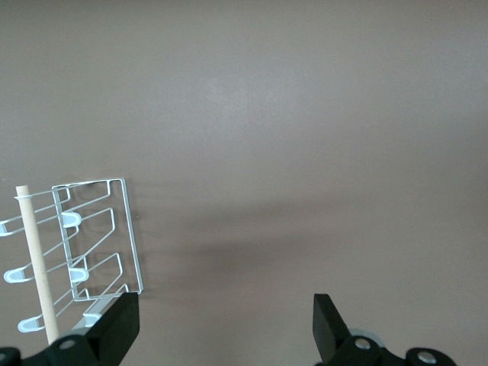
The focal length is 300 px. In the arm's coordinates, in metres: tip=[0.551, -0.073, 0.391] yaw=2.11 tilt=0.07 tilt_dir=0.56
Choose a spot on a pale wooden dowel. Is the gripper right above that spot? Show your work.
Pale wooden dowel: at (23, 190)
Spot straight below the gripper: (240, 186)
Gap right in the image ≈ -0.269 m
Gap up in the image ≈ 0.028 m
Image right, in the arm's axes = (cos(yaw), sin(yaw)) = (cos(2.11), sin(2.11)) = (-0.513, 0.858)
Image up, in the arm's axes = (-sin(yaw), cos(yaw)) = (-0.858, -0.513)
Move = gap right × image right + gap up × image up = -0.269 × (-0.513, 0.858) + 0.028 × (-0.858, -0.513) = (0.114, -0.245) m
Target = tip + move = (0.551, -0.073) + (0.114, -0.245) = (0.665, -0.318) m
Length of the move = √(0.114² + (-0.245)²) = 0.270 m
Lined up (within 0.02 m)? 0.270 ≥ 0.02, so no
